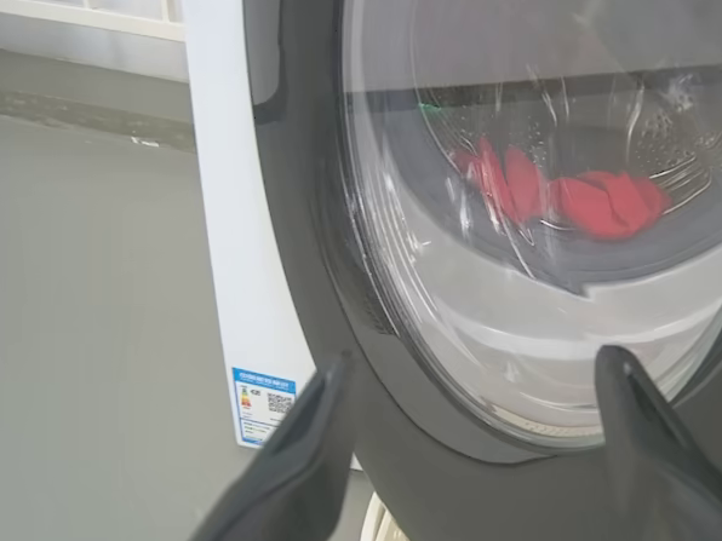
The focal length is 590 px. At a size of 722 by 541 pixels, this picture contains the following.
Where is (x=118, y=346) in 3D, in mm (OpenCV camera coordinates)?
(-280, 93, 775)

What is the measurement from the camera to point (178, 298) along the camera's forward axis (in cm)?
85.9

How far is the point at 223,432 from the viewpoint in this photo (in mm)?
679

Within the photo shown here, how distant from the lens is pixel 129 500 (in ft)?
1.97

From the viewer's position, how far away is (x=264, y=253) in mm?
526

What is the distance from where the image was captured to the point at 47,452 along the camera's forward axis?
64.3cm

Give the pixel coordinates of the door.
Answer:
[476, 363]

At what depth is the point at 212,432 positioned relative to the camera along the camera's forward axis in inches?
26.72

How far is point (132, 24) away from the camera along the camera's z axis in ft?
3.99

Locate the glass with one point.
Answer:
(572, 199)

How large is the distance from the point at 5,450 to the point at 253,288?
0.31m

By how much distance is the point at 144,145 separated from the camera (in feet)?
4.09

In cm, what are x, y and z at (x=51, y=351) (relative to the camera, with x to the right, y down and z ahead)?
(-34.5, 9.5, 75.9)

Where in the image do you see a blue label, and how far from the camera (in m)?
(263, 404), 0.609 m
